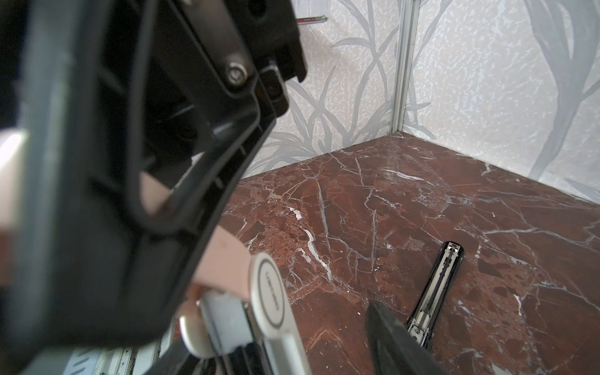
1. Which is farther away in this picture, pixel column 248, row 78 or pixel column 313, row 144?
pixel column 313, row 144
2. Is it more than 300 millimetres from the camera to pixel column 423, row 61? True or false?
True.
3. Could you tell me how far apart pixel column 248, row 78 and pixel column 397, row 294 really are? (in millimeters)
317
4. how far between pixel column 259, row 213 and pixel column 517, row 346
(in millimeters)
414
5. If you measured straight from pixel column 423, row 61 to pixel column 313, row 144 with a ruler, what would you get? (in millimeters)
395
